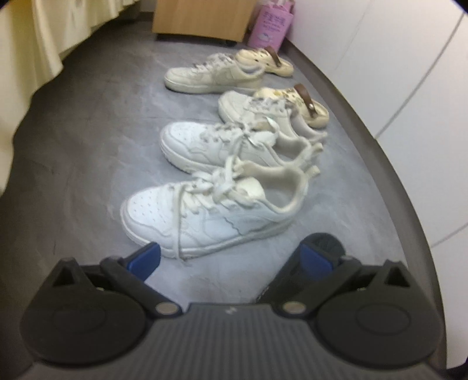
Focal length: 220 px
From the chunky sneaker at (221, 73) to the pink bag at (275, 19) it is 62 cm.
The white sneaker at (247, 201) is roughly 11 cm across.
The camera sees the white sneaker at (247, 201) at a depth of 27 cm.
